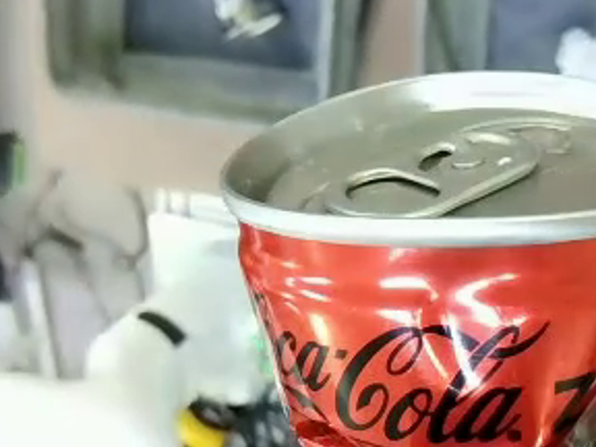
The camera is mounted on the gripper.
Question: Along the viewing direction, how far away is the red can located at column 464, row 365? Use millimetres. No need to be exact. Tell me briefly.
Answer: 89 millimetres, roughly.

Question: Find the distance between point column 416, row 400 and the red can located at column 464, row 365. Use millimetres. No need to be exact. Tell me briefly.
Answer: approx 8 millimetres

Question: what depth is point column 282, row 77 at
Use millimetres. No need to be exact. Tell me briefly.
Answer: 657 millimetres, roughly.

Question: What's the camera's distance to point column 416, row 400? Use millimetres. No need to be exact. Tell me briefly.
Answer: 93 millimetres or so.

Question: State how much farther from the camera point column 83, row 170 is than point column 532, row 241. Use millimetres. No need to be exact. Tell me briefly.
Answer: 723 millimetres more distance.

